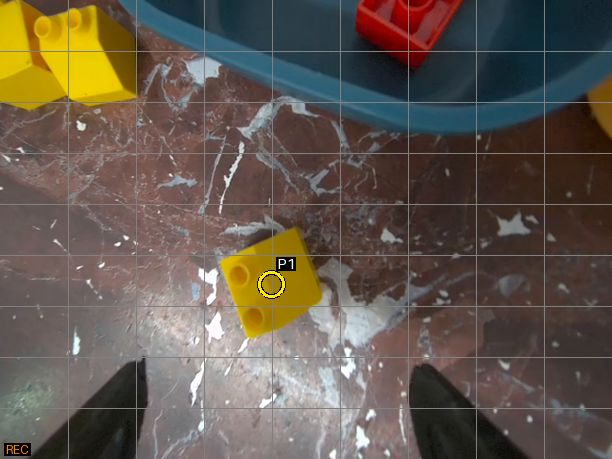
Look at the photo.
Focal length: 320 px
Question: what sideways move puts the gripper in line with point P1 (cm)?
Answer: 0.2 to the left

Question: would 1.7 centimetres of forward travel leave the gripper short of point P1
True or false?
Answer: True.

